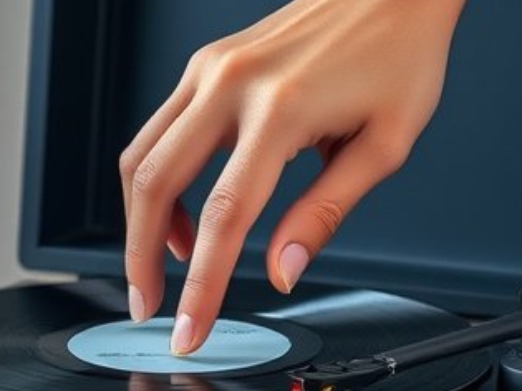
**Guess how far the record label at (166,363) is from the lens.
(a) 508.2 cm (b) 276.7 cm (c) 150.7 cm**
c

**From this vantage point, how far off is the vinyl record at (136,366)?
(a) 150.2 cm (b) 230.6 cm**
a

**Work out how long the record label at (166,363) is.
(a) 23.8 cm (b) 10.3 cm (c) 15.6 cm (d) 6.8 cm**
b

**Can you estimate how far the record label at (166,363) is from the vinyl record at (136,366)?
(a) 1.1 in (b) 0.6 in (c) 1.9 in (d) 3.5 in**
b

